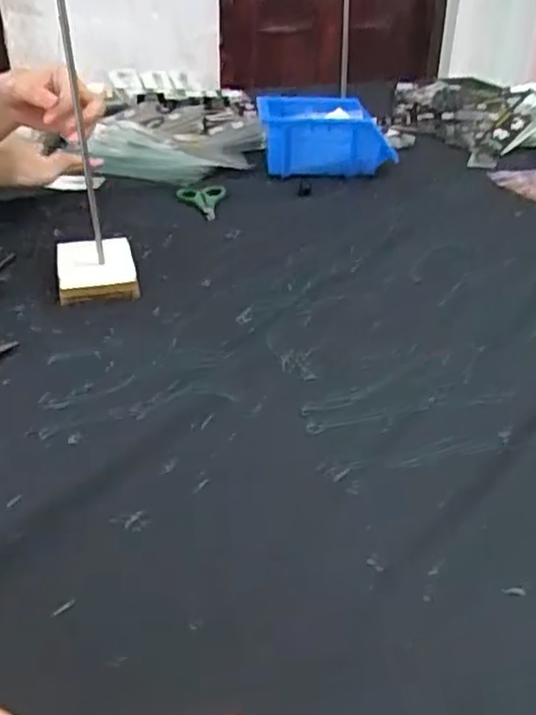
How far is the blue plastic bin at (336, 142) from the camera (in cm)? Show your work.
Edges: (266, 155), (397, 153)
True span ≈ 17.9 cm
Span in the image = sqrt((397 - 266)^2 + (155 - 153)^2) = 131 px
Focal length ≈ 690 px
Depth = focal length * true span / span in the image = 690 * 17.9 / 131 = 94.3 cm
